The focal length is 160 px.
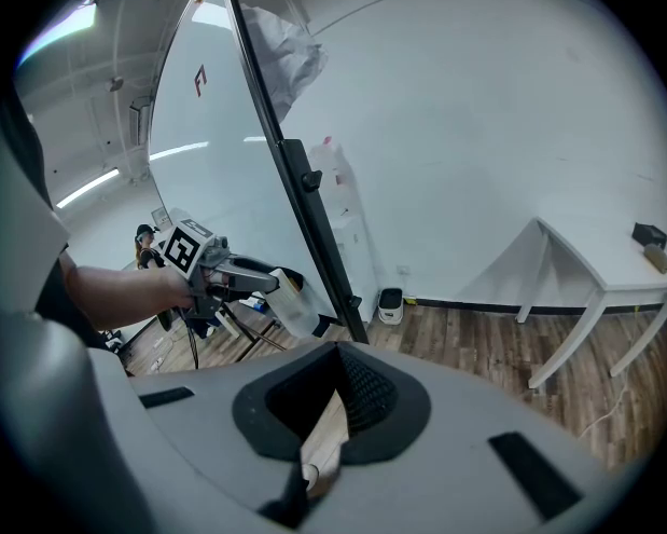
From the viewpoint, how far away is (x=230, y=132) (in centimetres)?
19.8

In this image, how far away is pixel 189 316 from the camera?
234 millimetres

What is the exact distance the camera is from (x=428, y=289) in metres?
1.180

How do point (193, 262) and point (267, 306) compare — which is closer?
point (193, 262)

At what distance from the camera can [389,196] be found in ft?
3.134

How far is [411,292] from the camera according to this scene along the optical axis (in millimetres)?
1273

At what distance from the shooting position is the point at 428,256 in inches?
40.95

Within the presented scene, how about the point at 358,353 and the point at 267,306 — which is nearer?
the point at 358,353

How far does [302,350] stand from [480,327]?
56.18 inches

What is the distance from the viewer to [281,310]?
0.296m

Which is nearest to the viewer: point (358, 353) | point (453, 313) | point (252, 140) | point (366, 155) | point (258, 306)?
point (358, 353)

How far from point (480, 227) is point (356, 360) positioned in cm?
114.1

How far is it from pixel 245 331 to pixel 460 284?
6.119 feet

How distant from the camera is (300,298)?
30.3 centimetres

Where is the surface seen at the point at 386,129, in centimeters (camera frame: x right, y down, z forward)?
(30.1, -78.2, 73.8)

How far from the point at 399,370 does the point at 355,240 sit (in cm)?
105.8

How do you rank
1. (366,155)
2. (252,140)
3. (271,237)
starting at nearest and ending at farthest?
(252,140)
(271,237)
(366,155)

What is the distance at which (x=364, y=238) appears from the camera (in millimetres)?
1184

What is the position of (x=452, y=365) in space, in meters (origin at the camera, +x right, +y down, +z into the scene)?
(0.762, 0.635, 0.815)

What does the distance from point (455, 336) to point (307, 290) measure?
1.211 metres

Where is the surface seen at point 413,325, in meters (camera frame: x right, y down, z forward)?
(0.627, 0.460, 1.164)

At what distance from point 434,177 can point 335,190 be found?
2.016 feet

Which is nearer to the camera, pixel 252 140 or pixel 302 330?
pixel 252 140
